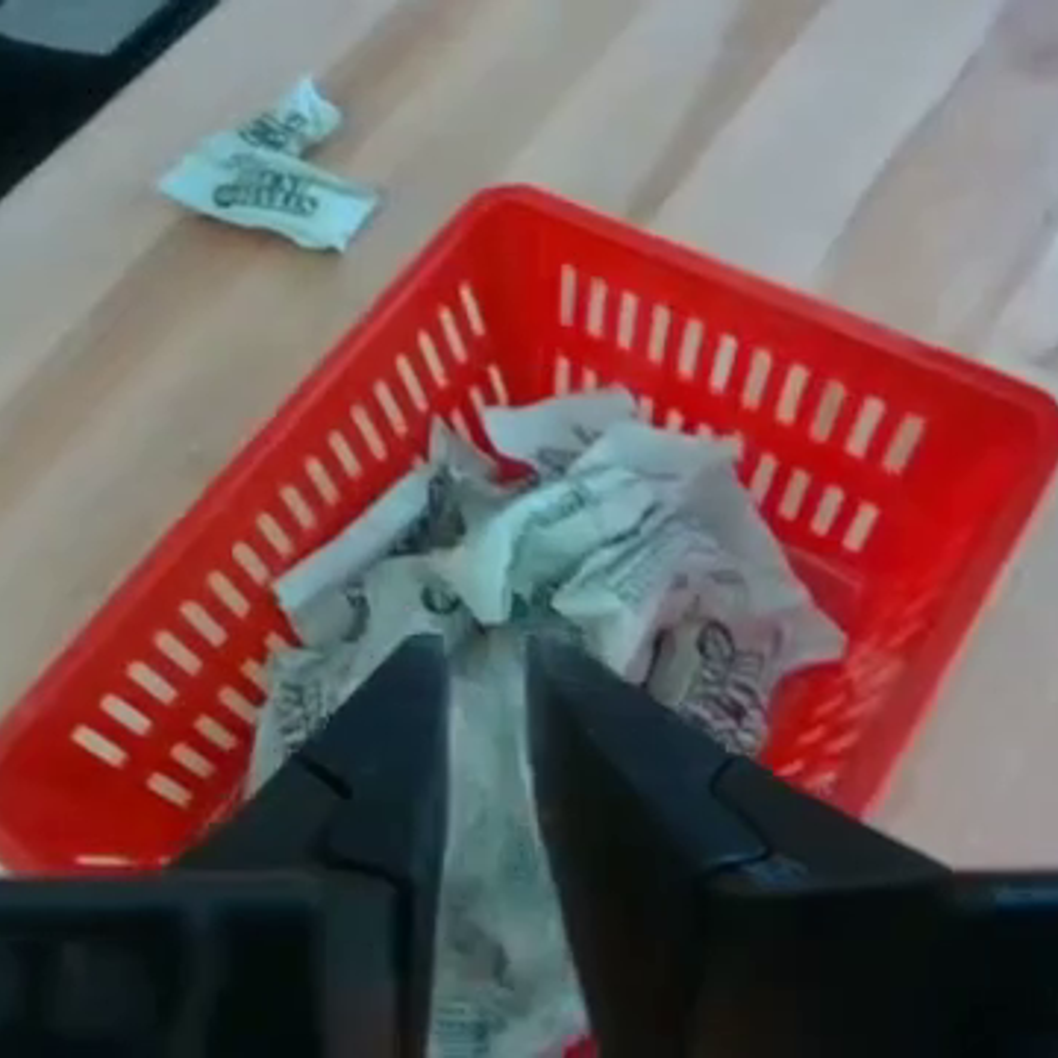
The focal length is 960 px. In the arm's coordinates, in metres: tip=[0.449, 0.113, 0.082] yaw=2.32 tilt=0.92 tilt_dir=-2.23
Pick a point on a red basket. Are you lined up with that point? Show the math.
Red basket: pixel (900, 442)
Spot straight below the gripper: (569, 858)
Error right in the picture ≈ 0.066 m
Error up in the picture ≈ 0.060 m
Picture right, in the arm's axes = (cos(yaw), sin(yaw)) = (cos(2.32), sin(2.32)) = (-0.681, 0.732)
Picture up, in the arm's axes = (-sin(yaw), cos(yaw)) = (-0.732, -0.681)
Move = error right × picture right + error up × picture up = 0.066 × (-0.681, 0.732) + 0.060 × (-0.732, -0.681) = (-0.089, 0.007) m
New position = tip + move = (0.449, 0.113) + (-0.089, 0.007) = (0.360, 0.120) m
Distance to move = √((-0.089)² + 0.007²) = 0.089 m
Lined up (within 0.02 m)? 0.089 ≥ 0.02, so no
